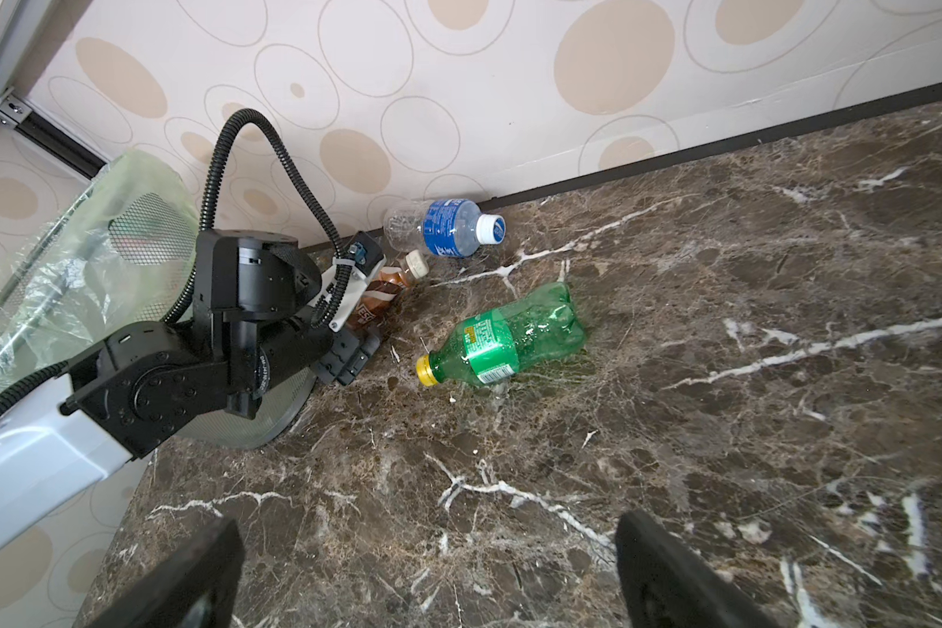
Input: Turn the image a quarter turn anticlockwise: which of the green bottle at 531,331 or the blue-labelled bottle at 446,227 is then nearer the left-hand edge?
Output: The blue-labelled bottle.
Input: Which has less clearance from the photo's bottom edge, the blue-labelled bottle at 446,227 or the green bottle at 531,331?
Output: The green bottle.
